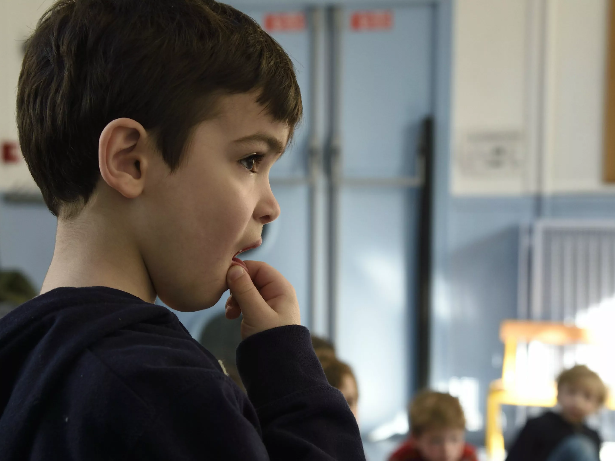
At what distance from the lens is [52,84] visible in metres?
0.56

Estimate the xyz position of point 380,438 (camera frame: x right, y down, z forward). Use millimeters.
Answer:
(365, 1047, 3278)

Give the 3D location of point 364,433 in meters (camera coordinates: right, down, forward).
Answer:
(0.29, 1.02, 3.28)

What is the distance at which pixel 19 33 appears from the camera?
327 centimetres

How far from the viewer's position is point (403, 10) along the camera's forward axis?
326 cm

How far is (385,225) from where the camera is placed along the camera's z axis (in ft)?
10.9

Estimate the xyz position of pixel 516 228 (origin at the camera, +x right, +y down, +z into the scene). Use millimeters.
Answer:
(1014, -12, 3166)

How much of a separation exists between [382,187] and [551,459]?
1.63 metres

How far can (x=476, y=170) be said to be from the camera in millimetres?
3196

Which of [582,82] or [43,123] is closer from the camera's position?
[43,123]

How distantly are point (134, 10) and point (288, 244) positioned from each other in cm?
285

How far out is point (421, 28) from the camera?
325 cm

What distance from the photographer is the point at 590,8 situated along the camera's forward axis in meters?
3.08

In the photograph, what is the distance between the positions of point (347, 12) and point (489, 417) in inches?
80.8

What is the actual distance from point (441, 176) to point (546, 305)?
79cm

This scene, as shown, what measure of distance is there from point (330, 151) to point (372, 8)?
75 cm

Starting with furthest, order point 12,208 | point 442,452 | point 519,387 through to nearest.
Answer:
point 12,208
point 519,387
point 442,452

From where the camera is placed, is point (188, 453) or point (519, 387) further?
point (519, 387)

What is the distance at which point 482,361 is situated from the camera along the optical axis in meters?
3.21

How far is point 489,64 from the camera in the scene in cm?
315

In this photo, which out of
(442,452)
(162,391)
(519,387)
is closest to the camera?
(162,391)

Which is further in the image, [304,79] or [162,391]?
[304,79]

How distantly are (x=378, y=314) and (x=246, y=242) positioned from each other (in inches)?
110
